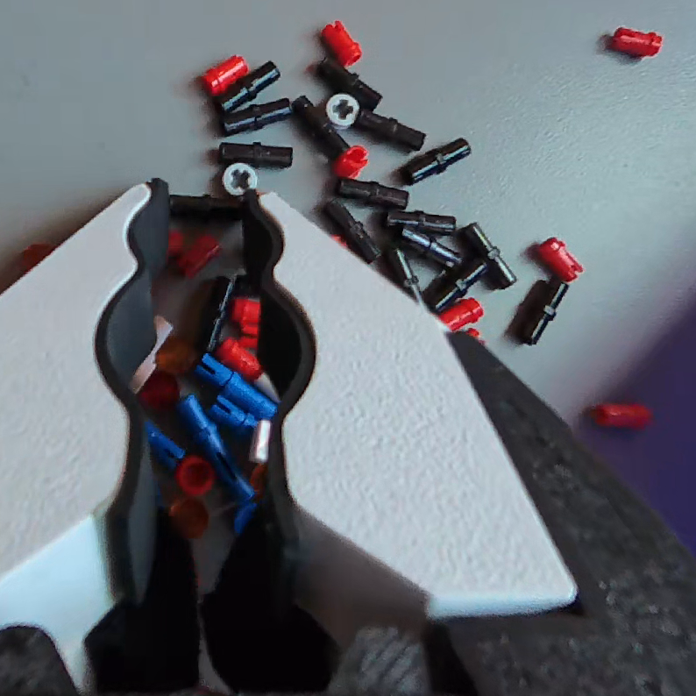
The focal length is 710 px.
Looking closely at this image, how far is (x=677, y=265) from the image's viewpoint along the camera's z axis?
0.182m

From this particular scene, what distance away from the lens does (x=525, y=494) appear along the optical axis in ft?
0.262

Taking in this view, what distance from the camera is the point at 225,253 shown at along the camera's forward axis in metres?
0.150

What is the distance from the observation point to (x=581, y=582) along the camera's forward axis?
73 mm

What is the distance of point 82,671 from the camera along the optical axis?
0.130 m

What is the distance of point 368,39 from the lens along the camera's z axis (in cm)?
16.2

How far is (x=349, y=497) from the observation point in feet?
0.250

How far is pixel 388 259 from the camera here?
15.8cm
